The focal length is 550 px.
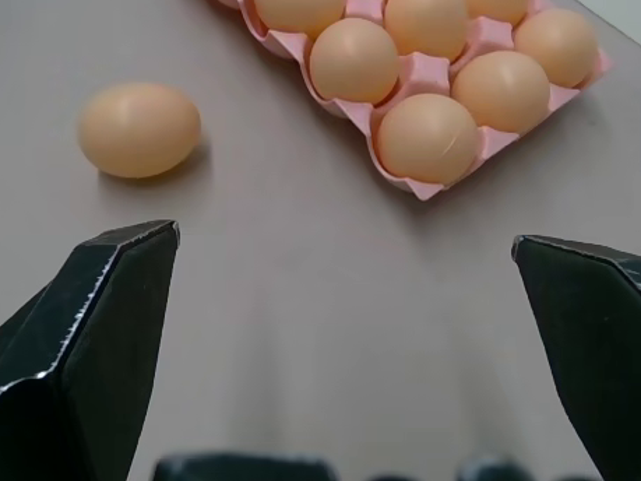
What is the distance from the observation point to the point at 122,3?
282 mm

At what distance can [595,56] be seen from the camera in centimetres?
24.9

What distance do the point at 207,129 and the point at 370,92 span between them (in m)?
0.076

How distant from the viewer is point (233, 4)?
26.4 cm

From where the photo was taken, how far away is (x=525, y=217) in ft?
0.805

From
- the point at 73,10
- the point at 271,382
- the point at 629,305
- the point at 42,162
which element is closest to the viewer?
the point at 629,305

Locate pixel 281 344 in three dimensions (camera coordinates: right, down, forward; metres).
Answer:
(-0.014, 0.038, 0.202)

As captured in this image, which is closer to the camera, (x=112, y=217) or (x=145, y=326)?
(x=145, y=326)

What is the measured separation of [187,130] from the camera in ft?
0.712

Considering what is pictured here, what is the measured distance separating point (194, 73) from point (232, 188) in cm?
7.1

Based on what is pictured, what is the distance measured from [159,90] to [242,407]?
125 mm

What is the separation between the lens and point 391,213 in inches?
9.40

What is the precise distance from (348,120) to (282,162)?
4.2 cm

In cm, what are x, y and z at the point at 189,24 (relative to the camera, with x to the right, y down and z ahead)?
(-6.9, -11.3, 28.1)

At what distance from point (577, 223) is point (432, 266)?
0.240ft

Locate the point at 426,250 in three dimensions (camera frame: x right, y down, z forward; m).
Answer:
(0.044, 0.004, 0.231)

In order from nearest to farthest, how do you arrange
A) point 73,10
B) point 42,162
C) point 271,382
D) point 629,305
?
point 629,305 → point 271,382 → point 42,162 → point 73,10

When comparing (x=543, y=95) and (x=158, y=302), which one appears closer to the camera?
(x=158, y=302)

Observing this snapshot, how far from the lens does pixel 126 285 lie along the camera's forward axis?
0.239 ft

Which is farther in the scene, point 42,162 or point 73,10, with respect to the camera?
point 73,10

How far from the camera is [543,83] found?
9.04 inches

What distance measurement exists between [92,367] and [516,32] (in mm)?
257

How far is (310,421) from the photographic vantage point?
0.190 meters
